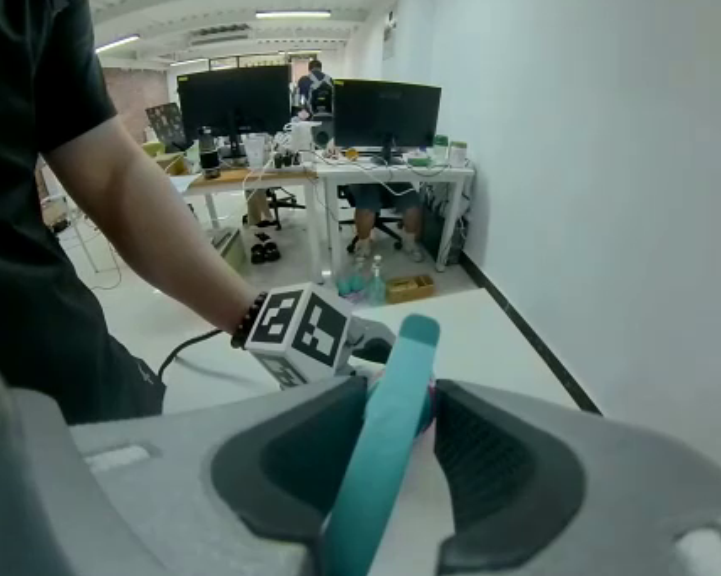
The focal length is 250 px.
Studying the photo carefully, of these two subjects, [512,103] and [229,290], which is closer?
[229,290]

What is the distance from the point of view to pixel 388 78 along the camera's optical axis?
2.146m

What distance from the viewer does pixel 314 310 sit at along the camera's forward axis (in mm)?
229

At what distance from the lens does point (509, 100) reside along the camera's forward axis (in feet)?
3.226

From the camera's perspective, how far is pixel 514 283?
131.6cm

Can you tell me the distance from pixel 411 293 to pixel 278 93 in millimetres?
1382

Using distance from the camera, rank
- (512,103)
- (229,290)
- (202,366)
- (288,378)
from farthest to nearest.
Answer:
(512,103) > (202,366) > (229,290) > (288,378)

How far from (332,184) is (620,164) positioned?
1282 mm

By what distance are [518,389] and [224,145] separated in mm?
1648

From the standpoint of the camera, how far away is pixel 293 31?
3457 millimetres

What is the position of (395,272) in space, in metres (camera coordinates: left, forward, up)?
(-0.242, 1.782, 0.110)

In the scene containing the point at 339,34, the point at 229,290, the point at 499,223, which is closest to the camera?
the point at 229,290

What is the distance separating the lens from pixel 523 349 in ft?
1.340

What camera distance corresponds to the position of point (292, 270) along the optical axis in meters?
1.893

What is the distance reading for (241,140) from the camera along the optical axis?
1.254 metres

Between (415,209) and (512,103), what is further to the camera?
(415,209)

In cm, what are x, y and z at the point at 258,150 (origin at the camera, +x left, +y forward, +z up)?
(56.7, 121.7, 71.0)

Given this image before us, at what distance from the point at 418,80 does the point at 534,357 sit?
2418mm

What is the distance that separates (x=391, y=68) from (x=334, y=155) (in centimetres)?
160.7

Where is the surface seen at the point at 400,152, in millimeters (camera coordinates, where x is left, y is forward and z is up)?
(-226, 1397, 825)

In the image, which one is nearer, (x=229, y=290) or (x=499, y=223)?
(x=229, y=290)

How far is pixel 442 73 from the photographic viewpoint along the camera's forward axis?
1502mm

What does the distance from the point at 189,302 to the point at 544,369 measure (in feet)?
1.739
